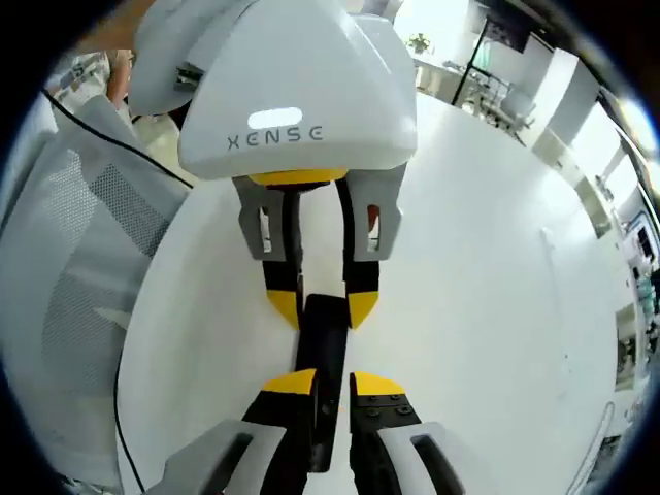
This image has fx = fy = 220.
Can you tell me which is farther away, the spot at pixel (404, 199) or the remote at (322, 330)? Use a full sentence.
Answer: Between the spot at pixel (404, 199) and the remote at (322, 330), the object deeper in the scene is the spot at pixel (404, 199).
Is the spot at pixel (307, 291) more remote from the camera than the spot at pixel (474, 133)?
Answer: No
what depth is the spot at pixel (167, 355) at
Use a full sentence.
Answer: Measured from the camera, the spot at pixel (167, 355) is 0.152 meters away.
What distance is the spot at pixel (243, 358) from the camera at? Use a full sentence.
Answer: Seen from the camera, the spot at pixel (243, 358) lies at a depth of 0.162 meters.
